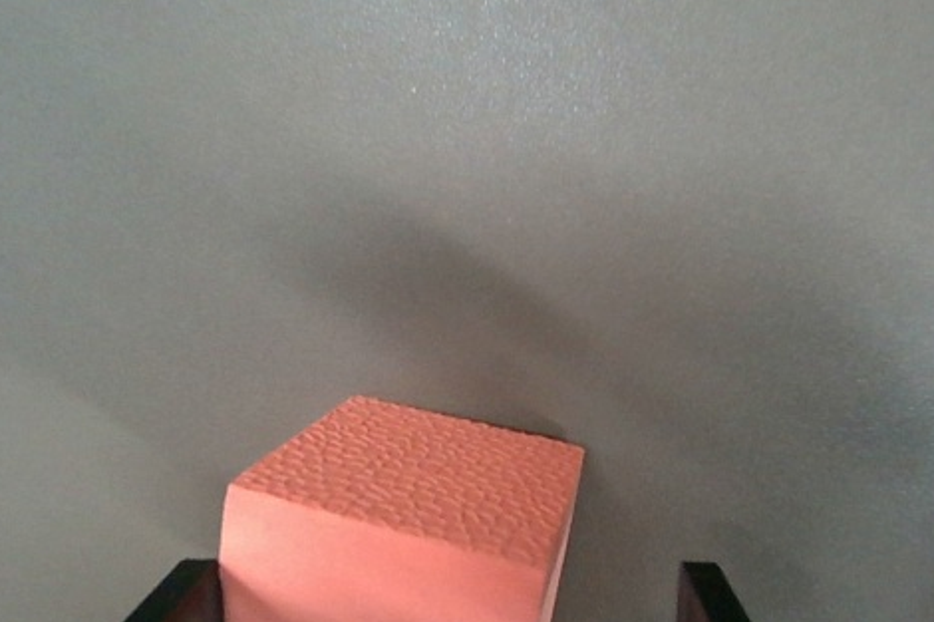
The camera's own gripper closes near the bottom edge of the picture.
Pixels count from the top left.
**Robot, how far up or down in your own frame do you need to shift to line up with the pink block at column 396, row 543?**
2.2 centimeters up

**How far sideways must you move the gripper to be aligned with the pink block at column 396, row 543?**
0.8 centimeters left

